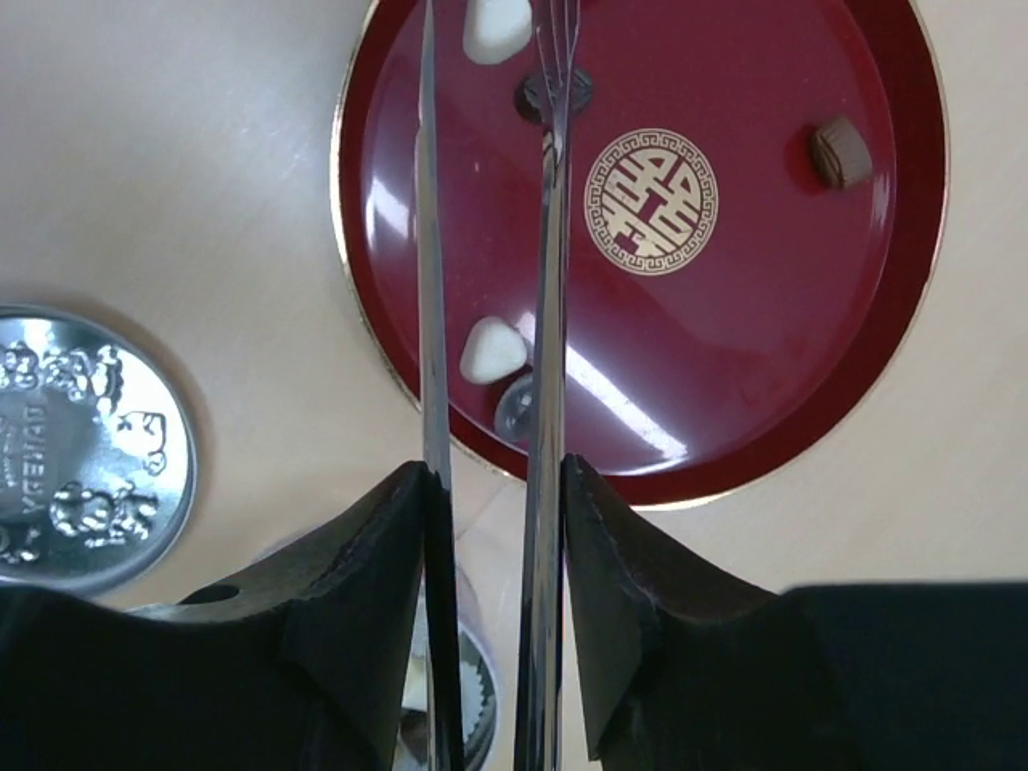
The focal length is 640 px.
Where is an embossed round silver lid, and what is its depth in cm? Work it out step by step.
Pixel: (98, 461)
Opposite edges: (97, 326), (97, 593)
Size in pixels = 593 − 326 = 267 px
Physical size ≈ 12.5 cm
Distance from the camera = focal length × physical size ÷ size in pixels = 640 × 12.5 ÷ 267 = 30.0 cm
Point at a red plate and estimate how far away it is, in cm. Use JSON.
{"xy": [744, 296], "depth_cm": 33.0}
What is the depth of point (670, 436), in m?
0.34
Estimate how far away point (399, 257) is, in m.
0.29
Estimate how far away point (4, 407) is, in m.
0.27
